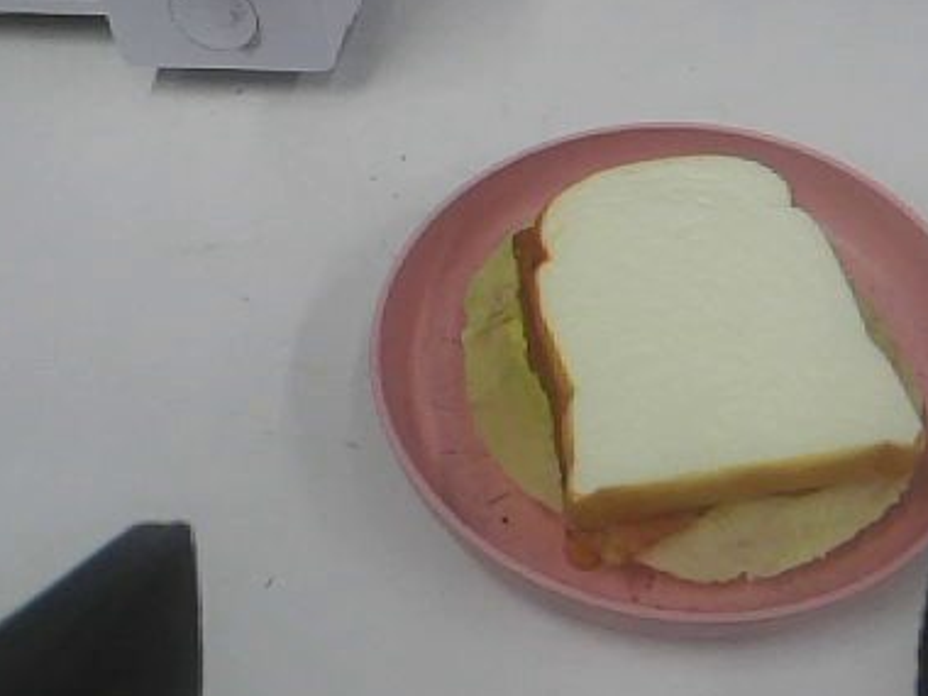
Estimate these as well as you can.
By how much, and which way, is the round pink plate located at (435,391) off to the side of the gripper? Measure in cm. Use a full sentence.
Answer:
The lateral offset of the round pink plate located at (435,391) from the gripper fingertips is 3.8 cm to the left.
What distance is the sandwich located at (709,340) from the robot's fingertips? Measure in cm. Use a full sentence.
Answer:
The sandwich located at (709,340) lies roughly 26.8 cm from the fingertips.
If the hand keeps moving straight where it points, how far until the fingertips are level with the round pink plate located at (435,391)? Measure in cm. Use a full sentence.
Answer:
Moving straight along its axis, the tool tip reaches the level of the round pink plate located at (435,391) after 28.4 cm.
